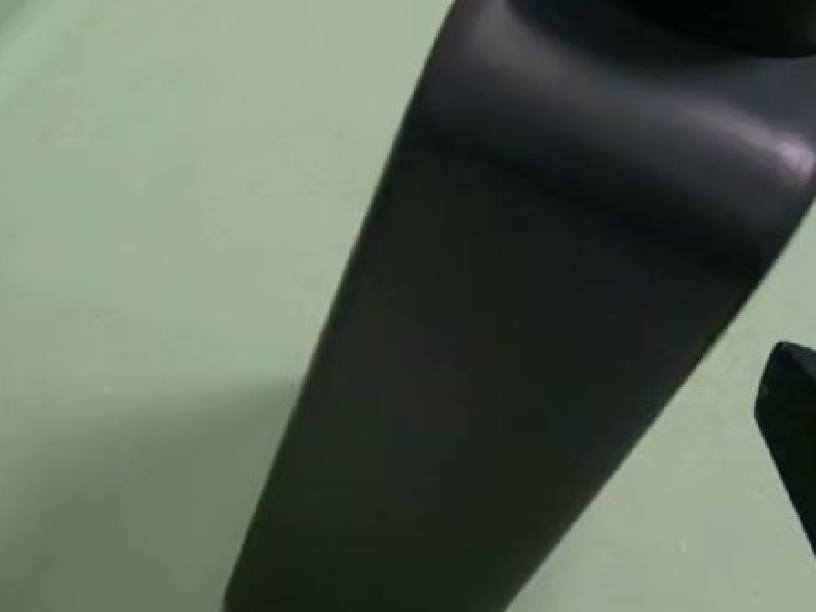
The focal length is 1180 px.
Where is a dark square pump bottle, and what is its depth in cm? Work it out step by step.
Pixel: (621, 130)
Opposite edges: (421, 84), (774, 258)
Span in pixels = sqrt((774 - 421)^2 + (258 - 84)^2) = 394 px
Real span ≈ 3.2 cm
Distance from the camera = focal length * real span / span in pixels = 1180 * 3.2 / 394 = 9.6 cm
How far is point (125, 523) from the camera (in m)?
0.18
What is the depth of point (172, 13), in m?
0.26
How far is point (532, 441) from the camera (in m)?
0.12
